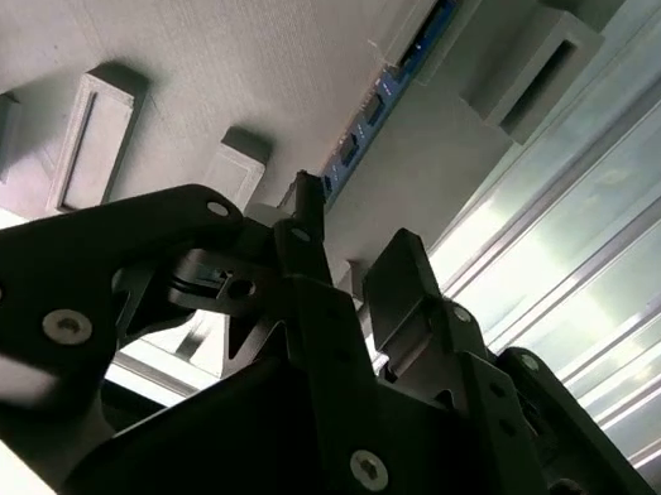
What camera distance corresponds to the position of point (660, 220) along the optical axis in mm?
201

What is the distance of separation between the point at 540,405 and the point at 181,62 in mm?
147

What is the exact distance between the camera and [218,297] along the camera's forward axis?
11.0cm

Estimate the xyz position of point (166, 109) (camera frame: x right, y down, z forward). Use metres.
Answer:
(-0.057, -0.048, 0.173)

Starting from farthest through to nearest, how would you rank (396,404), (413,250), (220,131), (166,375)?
(166,375), (220,131), (413,250), (396,404)

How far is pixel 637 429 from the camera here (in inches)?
10.35

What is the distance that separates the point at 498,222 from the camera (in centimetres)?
20.3

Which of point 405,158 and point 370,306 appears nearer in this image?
point 370,306

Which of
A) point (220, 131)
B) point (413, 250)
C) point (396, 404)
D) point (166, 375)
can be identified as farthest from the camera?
point (166, 375)

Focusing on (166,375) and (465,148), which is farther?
(166,375)

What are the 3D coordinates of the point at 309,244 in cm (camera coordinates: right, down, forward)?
(-0.5, -0.1, 11.6)

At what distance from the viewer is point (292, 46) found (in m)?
0.163

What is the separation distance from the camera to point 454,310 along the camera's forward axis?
0.123 m

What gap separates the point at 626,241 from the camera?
0.676 ft

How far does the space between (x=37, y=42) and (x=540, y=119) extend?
162 mm

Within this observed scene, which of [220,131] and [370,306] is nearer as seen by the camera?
[370,306]

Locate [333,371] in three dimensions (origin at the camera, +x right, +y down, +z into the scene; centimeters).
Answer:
(0.0, 2.0, 8.0)

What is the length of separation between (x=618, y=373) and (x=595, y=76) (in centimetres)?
14.7

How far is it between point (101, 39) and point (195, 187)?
84 millimetres

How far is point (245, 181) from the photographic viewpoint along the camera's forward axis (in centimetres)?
17.5

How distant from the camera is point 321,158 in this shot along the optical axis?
18.3cm

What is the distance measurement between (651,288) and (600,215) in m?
0.047

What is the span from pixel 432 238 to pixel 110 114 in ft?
0.411
